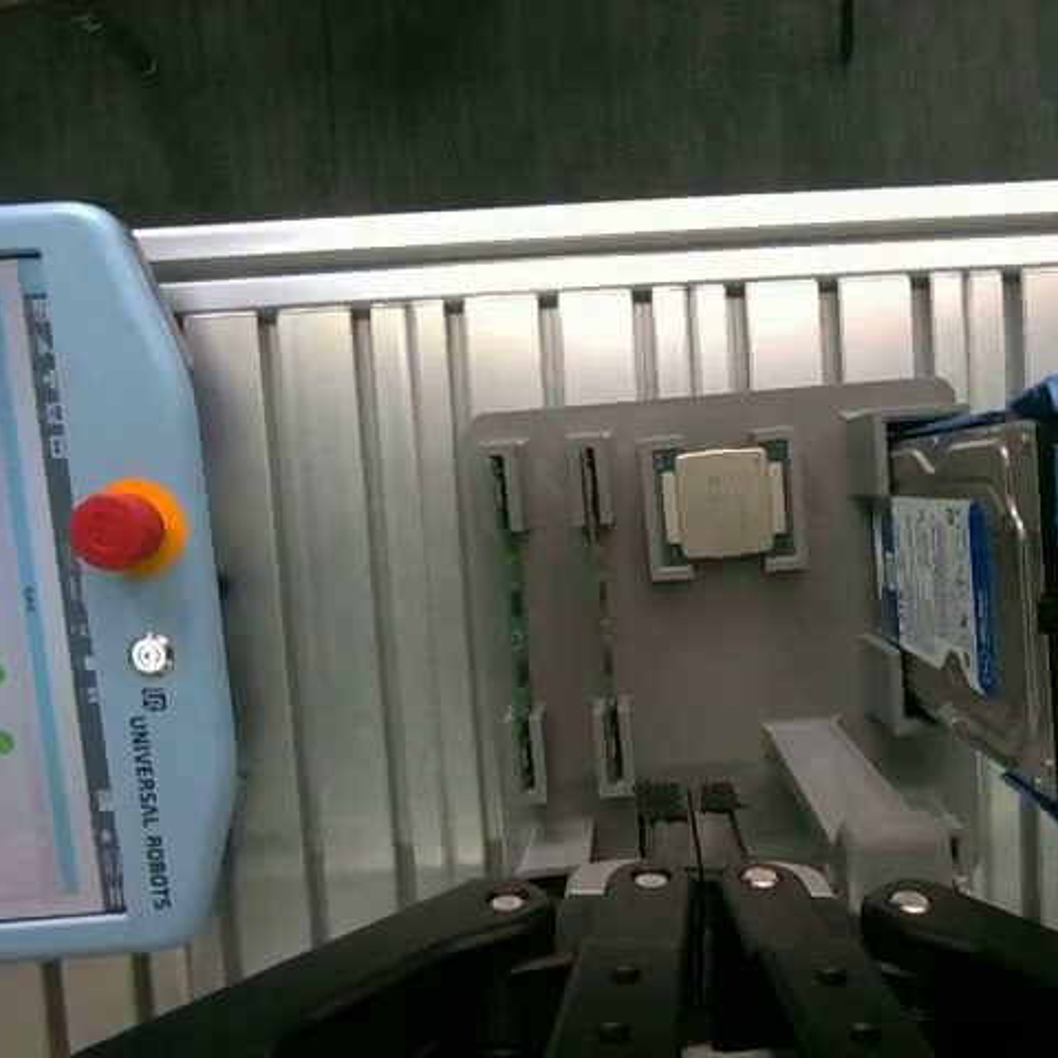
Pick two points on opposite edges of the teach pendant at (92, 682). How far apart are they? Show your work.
Real span ≈ 29.3 cm
Endpoints: (92, 208), (92, 955)
Span in pixels = 955 - 208 = 747 px
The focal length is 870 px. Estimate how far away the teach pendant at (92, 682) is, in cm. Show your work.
Depth = focal length · real span / span in pixels = 870 · 29.3 / 747 = 34.1 cm
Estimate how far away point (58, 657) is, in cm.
33.9
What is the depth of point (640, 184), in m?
1.21
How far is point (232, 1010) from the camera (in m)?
0.08
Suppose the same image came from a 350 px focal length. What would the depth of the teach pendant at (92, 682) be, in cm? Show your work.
Depth = focal length · real span / span in pixels = 350 · 29.3 / 747 = 13.7 cm
